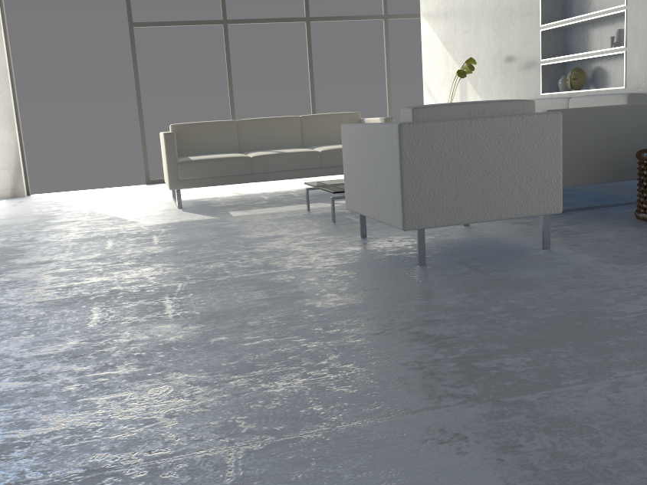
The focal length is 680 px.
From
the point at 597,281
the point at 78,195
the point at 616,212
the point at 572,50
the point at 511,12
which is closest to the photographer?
the point at 597,281

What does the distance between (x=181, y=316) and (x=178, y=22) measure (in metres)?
5.89

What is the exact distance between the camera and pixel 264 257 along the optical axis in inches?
127

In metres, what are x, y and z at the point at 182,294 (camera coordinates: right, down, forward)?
(-0.54, 0.20, 2.62)

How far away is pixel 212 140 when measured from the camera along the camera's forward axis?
19.2 ft

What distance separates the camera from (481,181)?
2843 millimetres

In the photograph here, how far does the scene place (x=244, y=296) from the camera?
2530 millimetres

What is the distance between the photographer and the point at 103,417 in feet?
5.09

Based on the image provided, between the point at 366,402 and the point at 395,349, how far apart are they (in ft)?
1.14

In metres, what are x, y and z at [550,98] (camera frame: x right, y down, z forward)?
(1.58, -1.00, 4.72)

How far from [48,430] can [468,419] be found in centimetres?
92

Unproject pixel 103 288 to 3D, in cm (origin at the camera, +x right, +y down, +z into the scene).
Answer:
(-91, 19, 281)

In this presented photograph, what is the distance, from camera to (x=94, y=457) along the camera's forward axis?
53.7 inches

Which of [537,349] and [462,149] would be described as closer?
[537,349]

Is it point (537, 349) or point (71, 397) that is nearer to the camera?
point (71, 397)

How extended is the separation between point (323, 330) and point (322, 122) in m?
4.23

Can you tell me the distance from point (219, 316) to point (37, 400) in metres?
0.72

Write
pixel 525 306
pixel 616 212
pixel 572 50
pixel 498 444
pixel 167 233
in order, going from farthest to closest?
pixel 572 50 → pixel 167 233 → pixel 616 212 → pixel 525 306 → pixel 498 444

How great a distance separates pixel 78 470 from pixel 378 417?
61 cm

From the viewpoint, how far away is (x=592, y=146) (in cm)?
387

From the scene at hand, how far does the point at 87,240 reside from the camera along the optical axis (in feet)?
13.4

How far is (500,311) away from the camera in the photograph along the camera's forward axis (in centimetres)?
215
